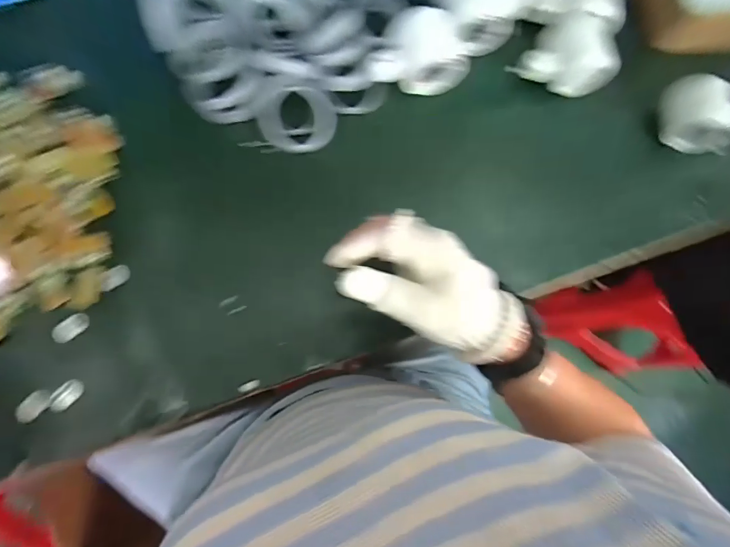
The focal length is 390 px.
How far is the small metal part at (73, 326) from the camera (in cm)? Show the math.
Opposite edges: (53, 340), (88, 316)
Physical span: about 3.7 cm
Span in pixels = sqrt((88 - 53)^2 + (340 - 316)^2) = 42 px
Distance = focal length * physical span / span in pixels = 390 * 3.7 / 42 = 34.4 cm
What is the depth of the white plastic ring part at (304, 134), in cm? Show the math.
Opposite edges: (255, 117), (337, 117)
Physical span: about 7.9 cm
Span in pixels = 337 - 255 = 82 px
Distance = focal length * physical span / span in pixels = 390 * 7.9 / 82 = 37.6 cm
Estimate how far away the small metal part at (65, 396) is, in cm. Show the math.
Opposite edges: (49, 409), (81, 382)
Physical span: about 3.6 cm
Span in pixels = sqrt((81 - 49)^2 + (409 - 382)^2) = 42 px
Distance = focal length * physical span / span in pixels = 390 * 3.6 / 42 = 33.4 cm
